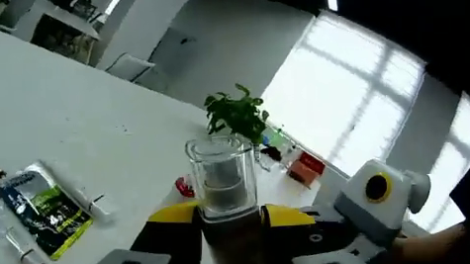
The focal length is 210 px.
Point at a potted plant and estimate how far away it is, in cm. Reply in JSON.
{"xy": [241, 116], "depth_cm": 107.3}
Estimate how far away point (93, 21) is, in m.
3.212
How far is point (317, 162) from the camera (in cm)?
138.4
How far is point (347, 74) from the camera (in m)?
2.338
